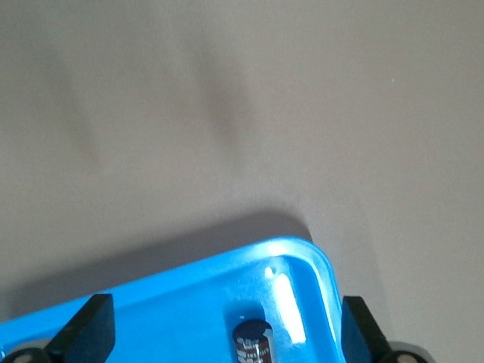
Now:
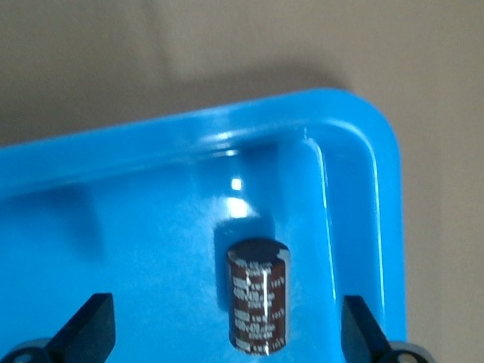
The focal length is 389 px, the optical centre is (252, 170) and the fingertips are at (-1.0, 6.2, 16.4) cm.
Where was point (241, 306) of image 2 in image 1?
out of view
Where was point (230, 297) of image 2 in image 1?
[237, 362]
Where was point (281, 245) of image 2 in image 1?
[267, 325]
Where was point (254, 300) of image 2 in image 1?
out of view
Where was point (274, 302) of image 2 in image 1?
out of view
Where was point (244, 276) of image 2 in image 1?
[243, 349]
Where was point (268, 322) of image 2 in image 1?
out of view
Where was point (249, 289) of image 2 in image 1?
[246, 357]
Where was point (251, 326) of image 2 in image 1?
out of view
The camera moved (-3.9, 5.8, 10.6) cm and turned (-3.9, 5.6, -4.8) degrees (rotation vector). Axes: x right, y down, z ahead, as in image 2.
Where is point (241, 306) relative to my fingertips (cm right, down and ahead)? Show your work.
Match in image 1: out of view, so can't triangulate
Depth by eye ~ 17.2 cm
Right of the camera = (x - centre x) * depth / focal length = (241 - 252) * 17.2 / 389 = -0.5 cm
Down from the camera = (y - centre y) * depth / focal length = (306 - 170) * 17.2 / 389 = 6.0 cm
Offset = (right, down, depth) - fingertips = (-0.5, 6.0, 17.2) - (-1.0, 6.2, 16.4) = (0.5, -0.2, 0.8) cm
Between the fingers? maybe
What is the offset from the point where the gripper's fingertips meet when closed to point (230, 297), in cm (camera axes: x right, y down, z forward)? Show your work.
Match in image 1: (237, 362)
Lens distortion: small
Corrected for the turn = (237, 362) rotated by (3.9, -5.6, 4.8) degrees = (185, 328)
Disparity in x = 185 - 230 = -45 px
Pixels from centre = 185 - 252 = -67 px
Depth = (focal length * move right - pixels from centre * move ahead) / disparity = (389 * (-3.9) - (-67) * 10.6) / (-45) = (-1517.1 - (-710.2)) / (-45) = -806.9 / (-45) = 17.9 cm
Right of the camera = (x - centre x) * depth / focal length = (230 - 252) * 17.9 / 389 = -1.0 cm
Down from the camera = (y - centre y) * depth / focal length = (297 - 170) * 17.9 / 389 = 5.8 cm
Offset = (right, down, depth) - fingertips = (-1.0, 5.8, 17.9) - (-1.0, 6.2, 16.4) = (0.0, -0.4, 1.5) cm
Between the fingers? no
